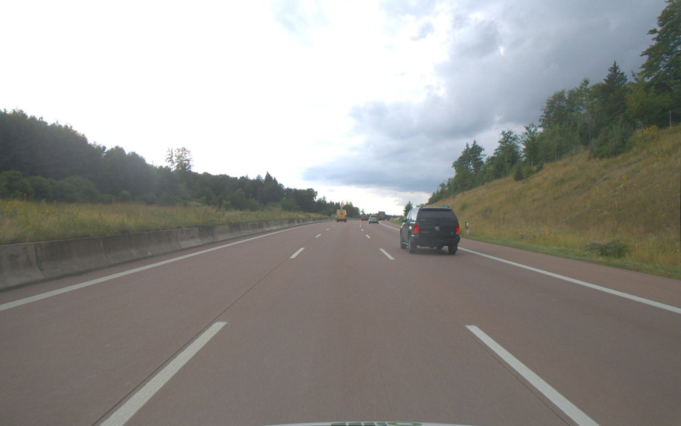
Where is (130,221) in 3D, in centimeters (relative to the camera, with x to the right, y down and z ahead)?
(-717, 37, 1905)

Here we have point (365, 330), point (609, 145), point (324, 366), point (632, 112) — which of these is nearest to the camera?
point (324, 366)

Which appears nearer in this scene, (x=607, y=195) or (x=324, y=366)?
(x=324, y=366)

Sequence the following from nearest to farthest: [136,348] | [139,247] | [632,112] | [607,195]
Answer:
[136,348], [139,247], [607,195], [632,112]

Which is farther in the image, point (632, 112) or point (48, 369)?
point (632, 112)

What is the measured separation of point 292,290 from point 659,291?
298 inches

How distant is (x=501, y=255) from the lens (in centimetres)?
2200

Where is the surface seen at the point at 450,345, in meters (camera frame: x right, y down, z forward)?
(1.22, 1.51, 6.71)

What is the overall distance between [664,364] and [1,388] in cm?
635

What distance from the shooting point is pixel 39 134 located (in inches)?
2990

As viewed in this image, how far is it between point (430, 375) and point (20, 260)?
31.5 ft

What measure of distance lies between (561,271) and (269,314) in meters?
10.2

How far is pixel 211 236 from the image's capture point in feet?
92.9

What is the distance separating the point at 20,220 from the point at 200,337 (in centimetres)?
879

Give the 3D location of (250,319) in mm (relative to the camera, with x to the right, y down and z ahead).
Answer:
(-1377, 1501, 8236)

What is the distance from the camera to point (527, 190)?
59.4 m

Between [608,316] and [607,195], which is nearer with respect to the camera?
[608,316]

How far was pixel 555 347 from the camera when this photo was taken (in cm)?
669

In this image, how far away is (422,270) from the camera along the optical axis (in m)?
15.6

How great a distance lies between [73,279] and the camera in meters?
12.8

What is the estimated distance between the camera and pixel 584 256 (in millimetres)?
20801

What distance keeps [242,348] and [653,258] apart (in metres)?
18.3

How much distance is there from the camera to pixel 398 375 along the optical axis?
215 inches
